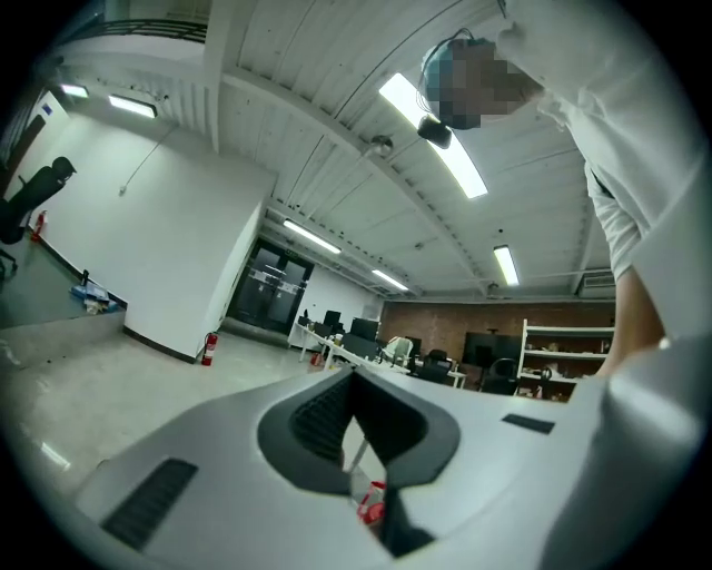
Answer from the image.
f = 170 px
(1) Where along the depth axis is the spot at (200, 245), counting from the camera? Tell me briefly.
Solution: Roughly 156 cm.
(2) Where along the depth axis is the spot at (224, 165), counting from the camera? Tell me briefly.
Solution: Roughly 164 cm.
(3) Where along the depth axis is the spot at (280, 357), counting from the camera? Tell me briefly.
Solution: Roughly 326 cm.
(4) Where along the depth axis is the spot at (316, 287), counting from the camera? Tell me briefly.
Solution: Roughly 476 cm.
